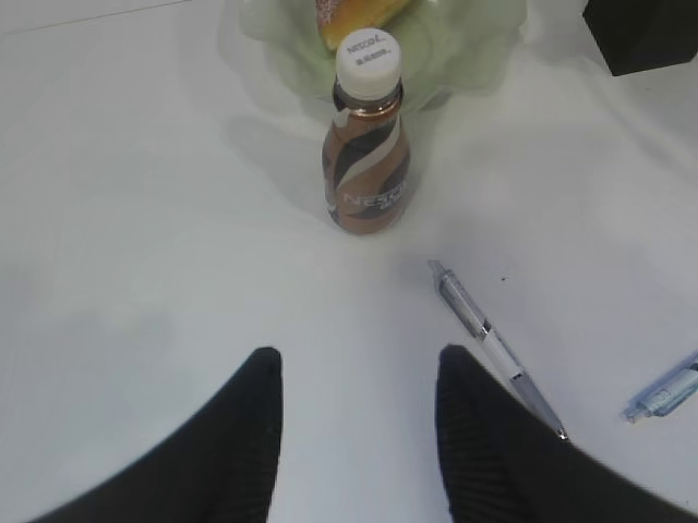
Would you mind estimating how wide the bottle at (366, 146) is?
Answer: 4.3 centimeters
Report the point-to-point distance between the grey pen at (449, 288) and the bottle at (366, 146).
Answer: 12.9 centimeters
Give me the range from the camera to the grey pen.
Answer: 37.5 centimeters
